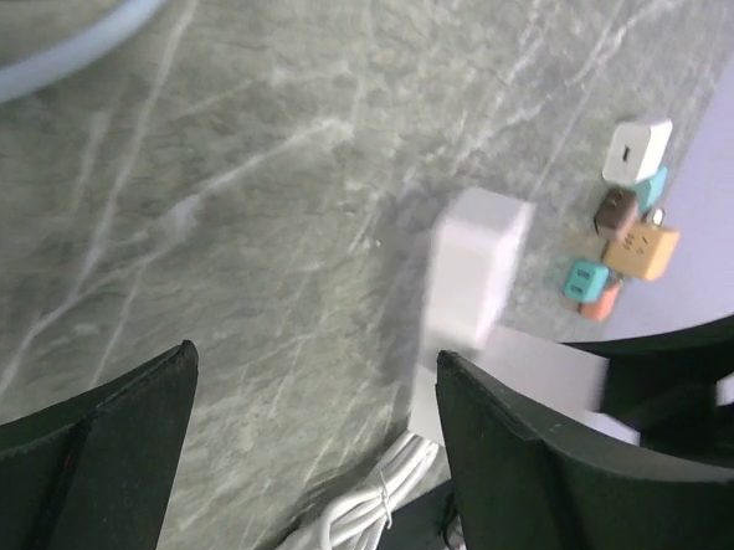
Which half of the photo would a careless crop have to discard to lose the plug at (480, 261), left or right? right
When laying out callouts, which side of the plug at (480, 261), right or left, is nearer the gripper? left
